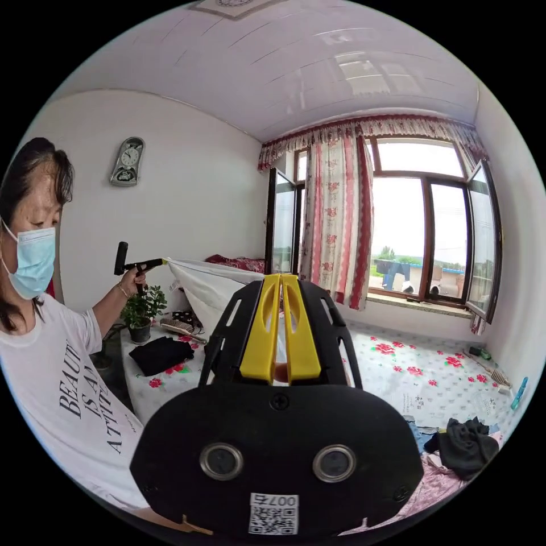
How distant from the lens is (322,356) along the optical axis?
0.062 metres

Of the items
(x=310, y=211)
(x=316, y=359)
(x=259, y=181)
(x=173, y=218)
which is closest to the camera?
(x=316, y=359)

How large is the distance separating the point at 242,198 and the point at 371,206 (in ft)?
5.948

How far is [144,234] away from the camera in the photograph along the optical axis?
135.6 centimetres

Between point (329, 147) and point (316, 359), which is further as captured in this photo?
point (329, 147)

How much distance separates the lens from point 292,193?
2375mm

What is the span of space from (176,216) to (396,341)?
284.3 centimetres

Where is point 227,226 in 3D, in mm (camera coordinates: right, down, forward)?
(-638, -727, 2124)

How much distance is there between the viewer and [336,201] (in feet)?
5.847

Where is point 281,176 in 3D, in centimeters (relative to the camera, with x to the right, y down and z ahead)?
(12.9, -150.7, 207.3)

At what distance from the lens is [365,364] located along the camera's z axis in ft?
3.516

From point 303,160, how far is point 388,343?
9.636 ft

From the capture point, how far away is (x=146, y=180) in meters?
1.235

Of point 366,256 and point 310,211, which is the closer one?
point 366,256

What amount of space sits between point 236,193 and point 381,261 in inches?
88.07

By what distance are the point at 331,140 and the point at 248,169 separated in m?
1.384

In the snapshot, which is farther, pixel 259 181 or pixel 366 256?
pixel 259 181

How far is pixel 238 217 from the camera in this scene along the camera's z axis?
2.246 metres

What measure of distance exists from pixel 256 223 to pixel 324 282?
4.701 feet

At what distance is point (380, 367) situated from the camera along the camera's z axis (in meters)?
1.007

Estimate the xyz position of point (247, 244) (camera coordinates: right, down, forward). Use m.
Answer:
(-0.400, -0.515, 2.400)

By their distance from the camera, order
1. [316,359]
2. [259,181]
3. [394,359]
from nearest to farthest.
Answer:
1. [316,359]
2. [394,359]
3. [259,181]

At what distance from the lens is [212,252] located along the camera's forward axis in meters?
1.983
